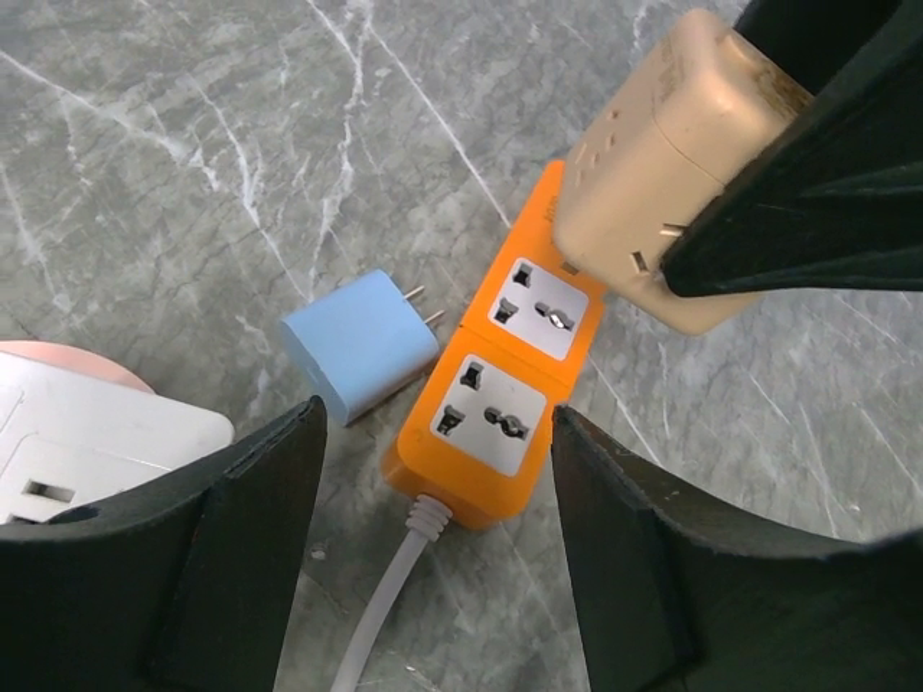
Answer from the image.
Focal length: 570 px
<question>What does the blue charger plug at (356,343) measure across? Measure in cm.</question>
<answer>4.5 centimetres.</answer>
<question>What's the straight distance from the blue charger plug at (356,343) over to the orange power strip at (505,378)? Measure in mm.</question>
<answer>54 millimetres.</answer>
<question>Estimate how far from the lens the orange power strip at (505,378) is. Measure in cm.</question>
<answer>20.3 centimetres.</answer>
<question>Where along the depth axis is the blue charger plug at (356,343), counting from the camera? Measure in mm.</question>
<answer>196 millimetres.</answer>
